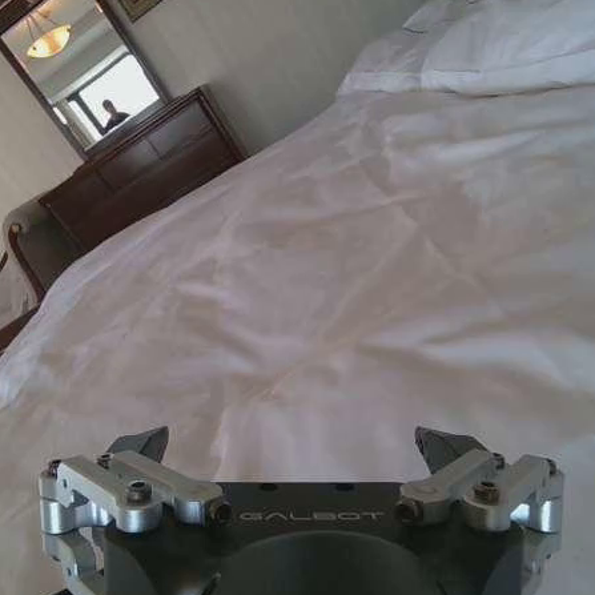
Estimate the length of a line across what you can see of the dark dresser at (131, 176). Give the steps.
Real size: about 115.1 cm
Endpoints: (59, 221), (222, 121)
Size in pixels = sqrt((222 - 59)^2 + (221 - 121)^2) = 191 px
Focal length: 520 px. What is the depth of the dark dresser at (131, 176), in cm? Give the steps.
Depth = focal length * real size / size in pixels = 520 * 115.1 / 191 = 313.4 cm
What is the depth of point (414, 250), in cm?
50.1
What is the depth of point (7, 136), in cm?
337.5
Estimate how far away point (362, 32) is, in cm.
315.6
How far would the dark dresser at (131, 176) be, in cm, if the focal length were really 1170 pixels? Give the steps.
Depth = focal length * real size / size in pixels = 1170 * 115.1 / 191 = 705.1 cm
